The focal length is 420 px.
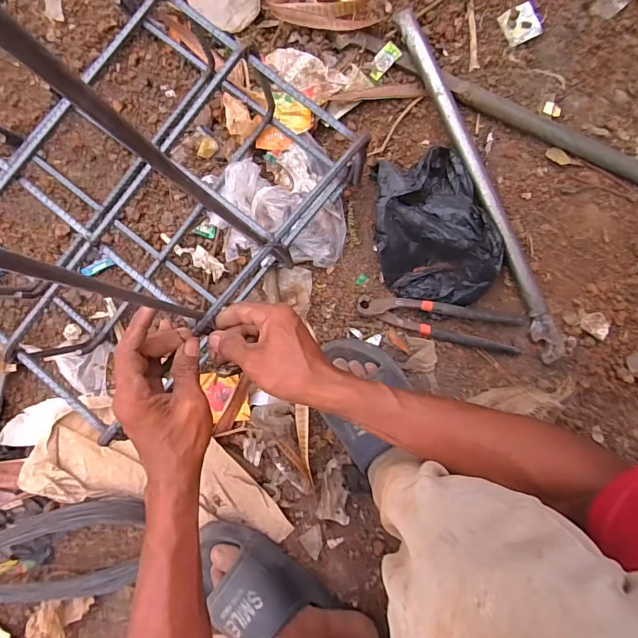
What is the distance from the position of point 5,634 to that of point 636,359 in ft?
2.947

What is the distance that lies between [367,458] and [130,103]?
1.845ft

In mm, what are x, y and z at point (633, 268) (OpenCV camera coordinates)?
(425, -73, 570)

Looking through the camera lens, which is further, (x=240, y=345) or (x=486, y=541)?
(x=240, y=345)

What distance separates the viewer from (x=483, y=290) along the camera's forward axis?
567 millimetres

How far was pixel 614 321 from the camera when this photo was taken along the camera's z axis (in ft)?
1.872

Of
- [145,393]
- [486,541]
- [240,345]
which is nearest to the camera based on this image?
[486,541]

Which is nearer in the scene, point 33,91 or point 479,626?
point 479,626

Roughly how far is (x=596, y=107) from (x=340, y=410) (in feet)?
1.864

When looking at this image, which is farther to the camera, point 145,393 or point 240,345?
point 240,345

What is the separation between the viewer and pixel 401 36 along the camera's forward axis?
1.824 ft

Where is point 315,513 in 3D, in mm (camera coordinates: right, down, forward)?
(-5, 253, 590)

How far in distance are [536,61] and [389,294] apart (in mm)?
395

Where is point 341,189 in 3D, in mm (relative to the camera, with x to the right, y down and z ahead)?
(30, -173, 545)

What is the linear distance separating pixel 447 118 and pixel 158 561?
1.867 feet

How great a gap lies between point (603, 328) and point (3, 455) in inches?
31.95

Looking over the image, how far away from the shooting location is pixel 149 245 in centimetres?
56.5

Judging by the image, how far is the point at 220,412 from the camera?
0.575 m

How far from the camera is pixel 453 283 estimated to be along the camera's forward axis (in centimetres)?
56.3

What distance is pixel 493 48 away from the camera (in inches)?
22.41

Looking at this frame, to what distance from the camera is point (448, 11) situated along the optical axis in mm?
555

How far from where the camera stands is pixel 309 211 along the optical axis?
1.795 ft

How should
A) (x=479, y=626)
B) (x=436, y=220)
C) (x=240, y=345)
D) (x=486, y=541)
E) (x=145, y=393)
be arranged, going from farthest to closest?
(x=436, y=220) → (x=240, y=345) → (x=145, y=393) → (x=486, y=541) → (x=479, y=626)
